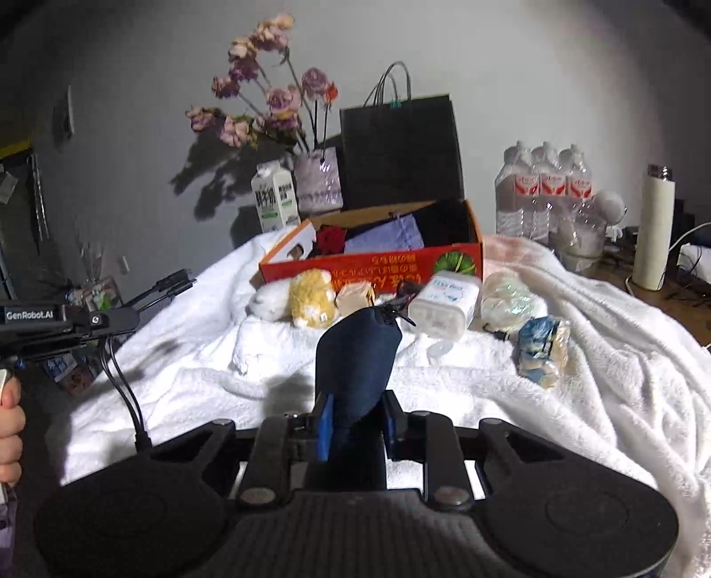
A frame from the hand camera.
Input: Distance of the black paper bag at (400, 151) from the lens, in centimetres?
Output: 60.0
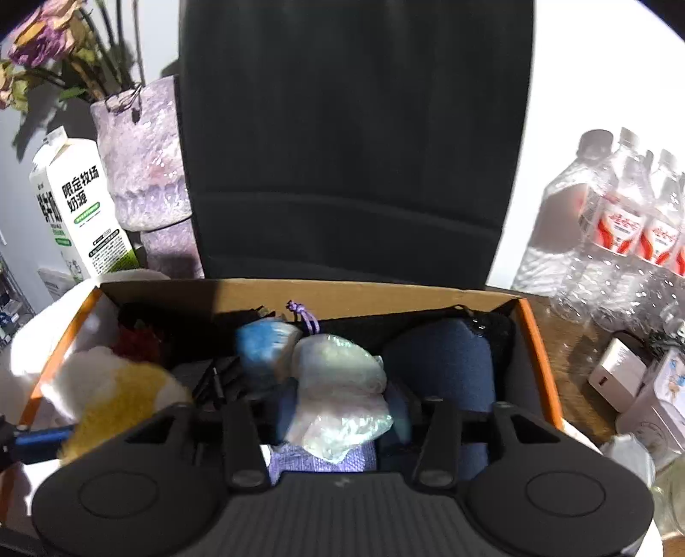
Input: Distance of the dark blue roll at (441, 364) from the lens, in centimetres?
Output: 15.3
